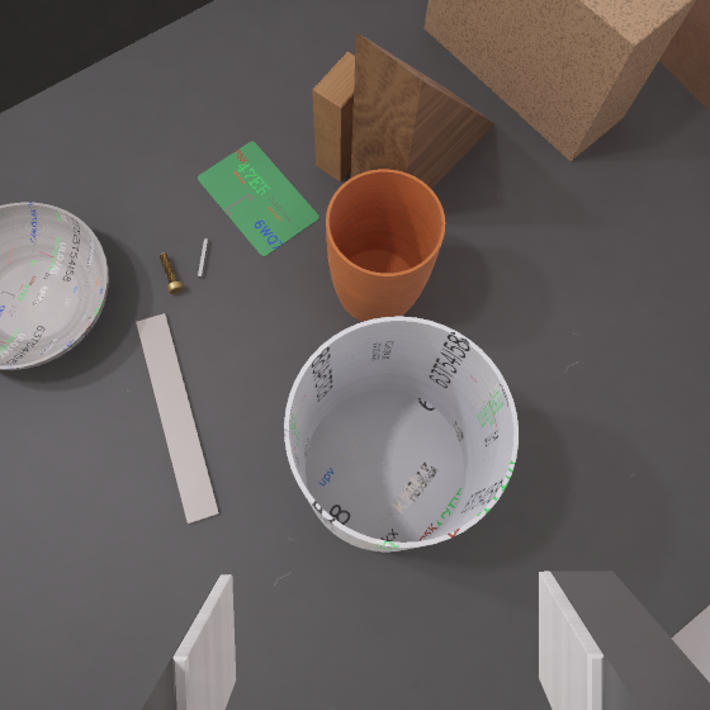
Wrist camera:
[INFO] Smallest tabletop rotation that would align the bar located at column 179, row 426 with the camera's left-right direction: 72 deg
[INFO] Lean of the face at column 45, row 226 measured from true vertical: 43 deg
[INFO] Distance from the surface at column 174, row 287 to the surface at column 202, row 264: 3cm
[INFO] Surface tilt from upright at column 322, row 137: 0 deg
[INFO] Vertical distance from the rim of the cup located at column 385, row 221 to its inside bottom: 10cm
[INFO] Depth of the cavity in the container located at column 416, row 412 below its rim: 13cm
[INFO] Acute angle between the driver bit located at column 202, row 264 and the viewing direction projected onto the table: 1 deg
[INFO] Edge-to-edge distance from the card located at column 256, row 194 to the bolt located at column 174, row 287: 5cm
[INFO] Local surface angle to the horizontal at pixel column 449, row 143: 90 deg
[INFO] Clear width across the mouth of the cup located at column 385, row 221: 7cm
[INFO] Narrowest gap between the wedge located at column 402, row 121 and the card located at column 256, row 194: 3cm
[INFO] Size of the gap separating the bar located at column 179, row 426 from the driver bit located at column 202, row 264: 4cm
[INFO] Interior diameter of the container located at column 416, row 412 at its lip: 11cm
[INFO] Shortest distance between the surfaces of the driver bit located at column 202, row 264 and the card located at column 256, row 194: 2cm
